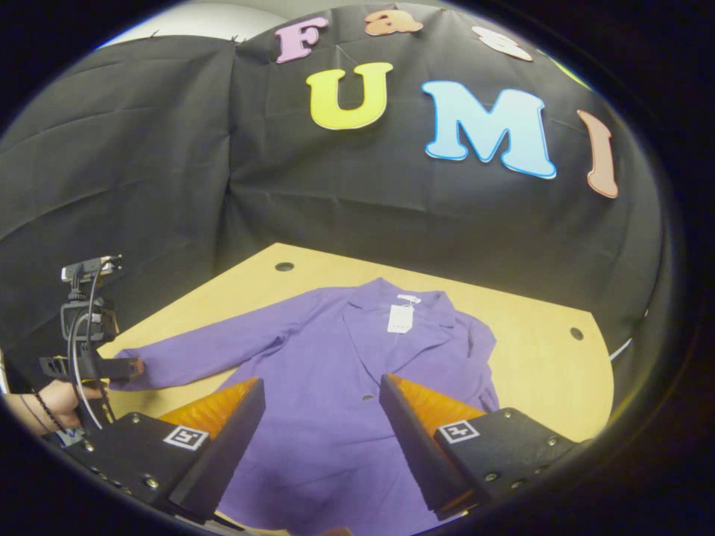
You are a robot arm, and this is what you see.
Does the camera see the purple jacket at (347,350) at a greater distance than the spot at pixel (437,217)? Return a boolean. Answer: false
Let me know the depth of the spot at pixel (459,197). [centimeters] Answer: 54.2
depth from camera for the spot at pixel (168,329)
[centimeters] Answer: 33.7
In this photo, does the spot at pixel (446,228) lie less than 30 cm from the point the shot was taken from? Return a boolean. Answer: false
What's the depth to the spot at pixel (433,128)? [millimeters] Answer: 497
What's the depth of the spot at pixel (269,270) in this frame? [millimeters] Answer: 603
